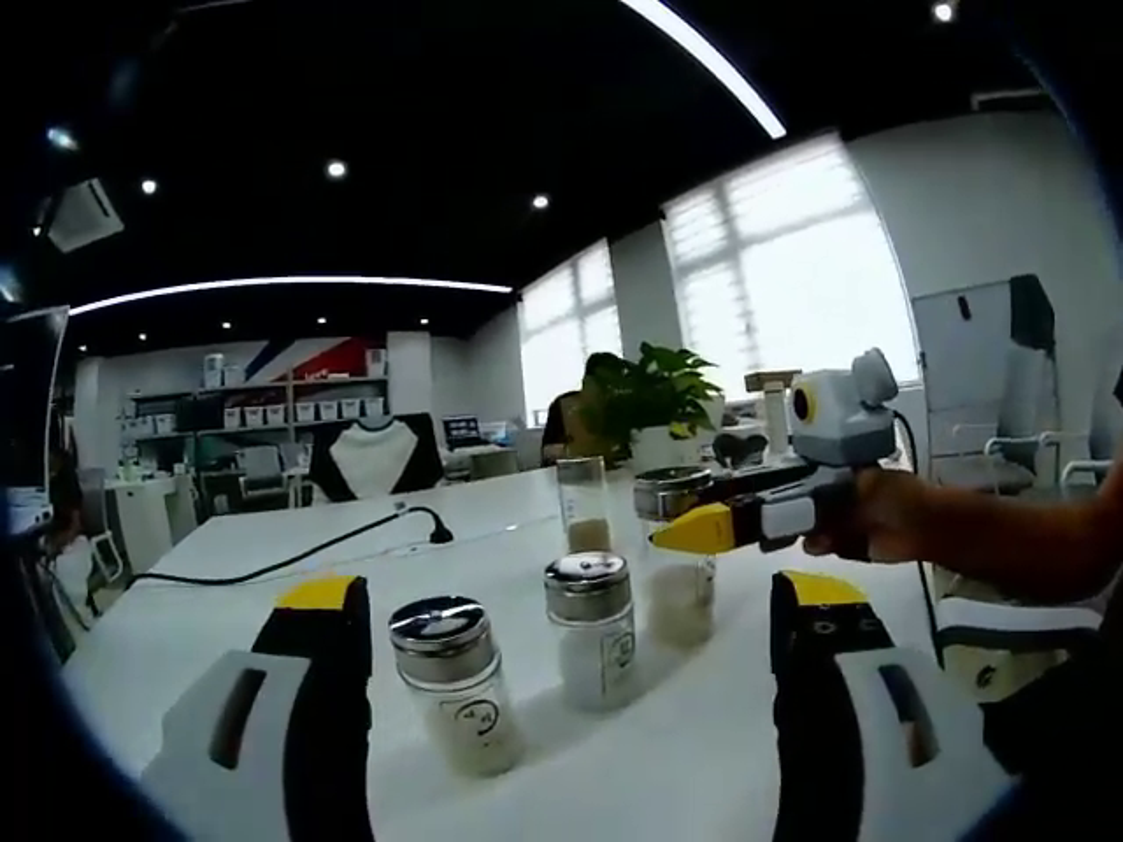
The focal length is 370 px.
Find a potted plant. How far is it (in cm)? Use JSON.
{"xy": [644, 404], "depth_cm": 98.4}
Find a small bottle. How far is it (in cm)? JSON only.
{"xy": [586, 583], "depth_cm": 16.7}
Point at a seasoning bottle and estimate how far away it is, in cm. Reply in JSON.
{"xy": [446, 653], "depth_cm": 11.3}
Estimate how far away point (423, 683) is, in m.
0.110
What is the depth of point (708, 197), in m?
2.419
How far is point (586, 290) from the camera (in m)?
3.590
